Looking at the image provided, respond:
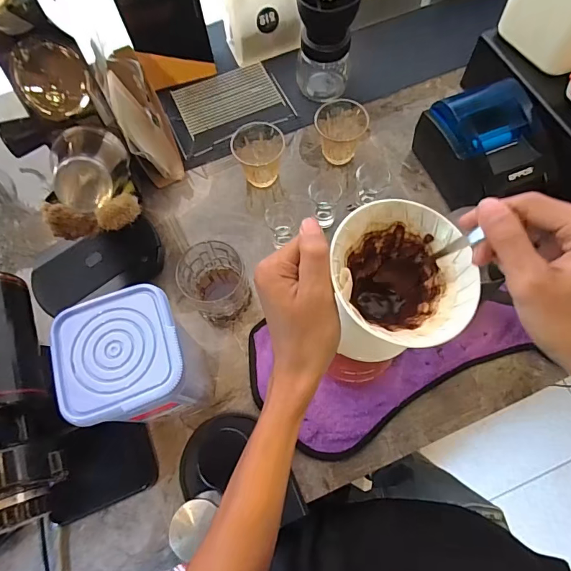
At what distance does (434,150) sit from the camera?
0.592 m

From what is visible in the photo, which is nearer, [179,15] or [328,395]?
[328,395]

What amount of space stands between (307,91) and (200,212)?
28.3cm

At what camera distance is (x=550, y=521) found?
1.177m

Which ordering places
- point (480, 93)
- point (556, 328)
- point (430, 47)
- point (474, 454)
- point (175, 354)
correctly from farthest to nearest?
point (474, 454) → point (430, 47) → point (480, 93) → point (175, 354) → point (556, 328)

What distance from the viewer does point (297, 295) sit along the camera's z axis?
286 millimetres

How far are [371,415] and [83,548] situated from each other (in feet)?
1.185

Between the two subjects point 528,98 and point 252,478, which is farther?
point 528,98

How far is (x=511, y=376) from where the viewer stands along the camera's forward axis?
1.662 feet

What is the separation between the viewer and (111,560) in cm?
45.5

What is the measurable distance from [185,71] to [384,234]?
1.808 feet

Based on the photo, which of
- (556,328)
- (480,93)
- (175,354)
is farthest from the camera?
(480,93)

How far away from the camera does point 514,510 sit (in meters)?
1.257

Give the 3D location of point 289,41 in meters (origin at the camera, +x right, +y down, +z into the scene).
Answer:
(0.007, -0.422, 0.703)

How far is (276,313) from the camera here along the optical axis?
29.3 centimetres

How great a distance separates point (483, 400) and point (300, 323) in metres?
0.333

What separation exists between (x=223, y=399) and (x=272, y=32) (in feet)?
1.971

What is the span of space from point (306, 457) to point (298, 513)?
0.193 feet

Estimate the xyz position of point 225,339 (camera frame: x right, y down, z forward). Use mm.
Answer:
(-81, 72, 547)

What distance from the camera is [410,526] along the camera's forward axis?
44.3cm

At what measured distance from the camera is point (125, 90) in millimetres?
595

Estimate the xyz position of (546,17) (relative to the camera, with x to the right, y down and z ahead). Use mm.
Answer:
(332, -340, 517)

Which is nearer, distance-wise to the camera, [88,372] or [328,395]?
[88,372]
